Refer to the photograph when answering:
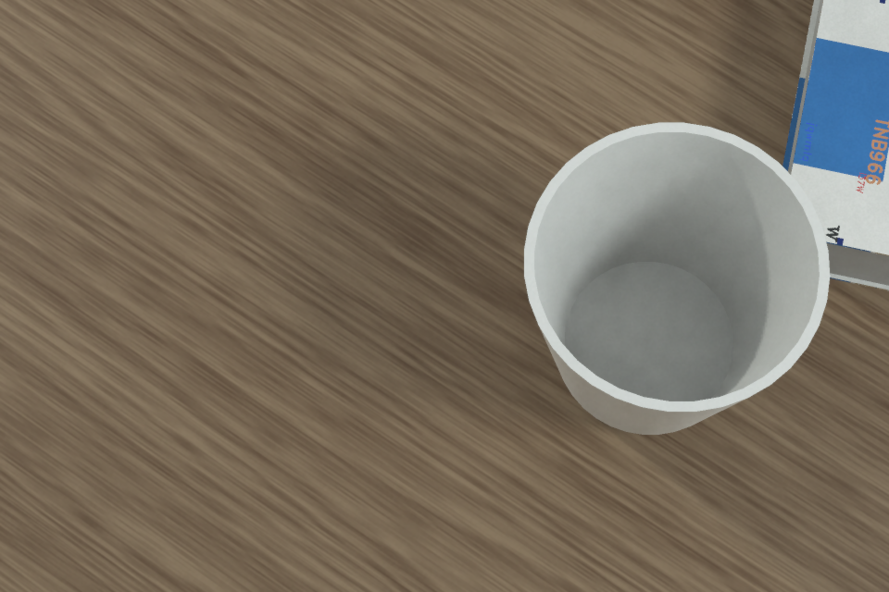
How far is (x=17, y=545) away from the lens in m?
0.584

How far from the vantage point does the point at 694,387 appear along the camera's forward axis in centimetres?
59.3

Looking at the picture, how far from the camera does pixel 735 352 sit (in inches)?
23.33

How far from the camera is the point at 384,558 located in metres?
0.581

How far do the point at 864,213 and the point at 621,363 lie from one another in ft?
0.301

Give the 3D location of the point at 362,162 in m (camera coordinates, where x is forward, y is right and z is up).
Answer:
(0.622, -0.028, 0.046)

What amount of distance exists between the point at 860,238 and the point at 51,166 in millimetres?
272

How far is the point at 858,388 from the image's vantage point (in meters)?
0.597

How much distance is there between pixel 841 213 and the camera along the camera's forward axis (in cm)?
58.1

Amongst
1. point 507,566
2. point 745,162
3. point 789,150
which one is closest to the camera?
point 745,162

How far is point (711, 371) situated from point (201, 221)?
0.178 m

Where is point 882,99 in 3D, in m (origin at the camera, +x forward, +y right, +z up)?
(0.592, 0.143, 0.064)

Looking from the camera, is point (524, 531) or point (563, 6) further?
point (563, 6)

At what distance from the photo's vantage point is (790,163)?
616 mm

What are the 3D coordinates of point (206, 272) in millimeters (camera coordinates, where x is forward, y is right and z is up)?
(611, -80, 8)

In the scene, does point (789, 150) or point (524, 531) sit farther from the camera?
point (789, 150)

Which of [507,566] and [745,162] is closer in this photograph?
[745,162]

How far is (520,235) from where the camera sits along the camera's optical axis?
2.014ft

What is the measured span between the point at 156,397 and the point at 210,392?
0.018m

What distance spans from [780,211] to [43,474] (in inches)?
9.83

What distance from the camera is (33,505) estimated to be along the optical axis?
58.7 cm

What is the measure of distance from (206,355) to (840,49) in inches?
9.15

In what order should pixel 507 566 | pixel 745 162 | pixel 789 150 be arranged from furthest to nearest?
pixel 789 150 → pixel 507 566 → pixel 745 162
